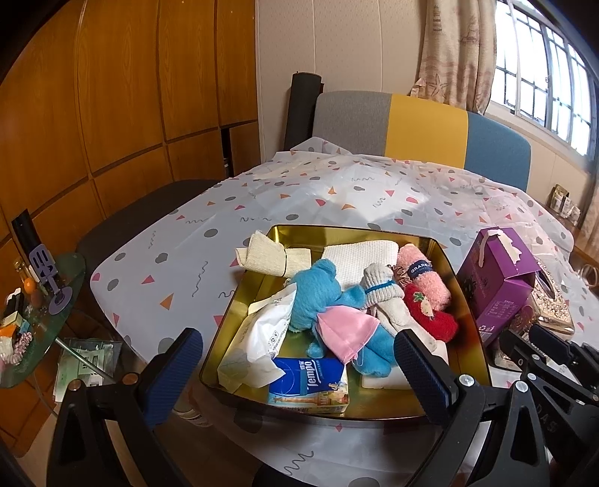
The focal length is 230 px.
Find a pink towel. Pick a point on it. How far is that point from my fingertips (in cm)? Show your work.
Where the fingertips would meet: at (297, 321), depth: about 13.1 cm
Pink towel: at (346, 328), depth: about 21.8 cm
Ahead = object depth - fingertip depth = 21.8 - 13.1 = 8.7 cm
Right of the fingertips: about 4.9 cm
Down from the fingertips: about 3.2 cm
Total distance = sqrt(ahead^2 + right^2 + down^2) = sqrt(8.7^2 + 4.9^2 + 3.2^2) = 10.5 cm
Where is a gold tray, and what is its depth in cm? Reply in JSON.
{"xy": [464, 350], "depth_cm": 19.8}
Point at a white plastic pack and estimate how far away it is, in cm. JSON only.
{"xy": [248, 364], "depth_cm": 17.6}
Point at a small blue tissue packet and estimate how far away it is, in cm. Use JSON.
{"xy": [313, 384], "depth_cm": 18.7}
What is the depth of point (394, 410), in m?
0.181
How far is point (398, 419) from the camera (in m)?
0.138
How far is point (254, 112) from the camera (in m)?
1.288
